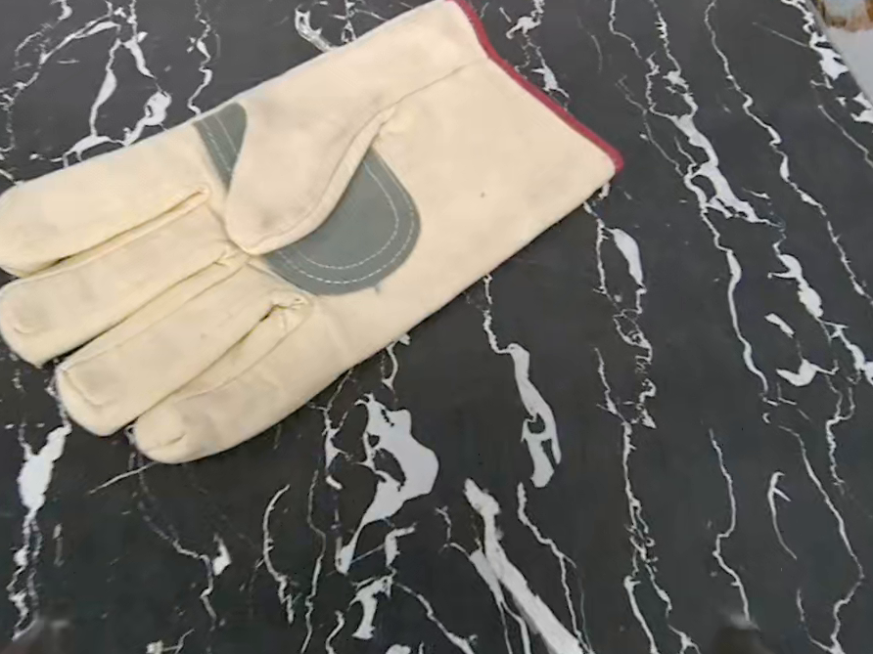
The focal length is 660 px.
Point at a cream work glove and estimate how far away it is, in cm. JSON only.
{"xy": [295, 230], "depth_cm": 26.7}
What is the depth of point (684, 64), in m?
0.346
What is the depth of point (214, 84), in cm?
32.7
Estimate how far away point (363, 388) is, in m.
0.251
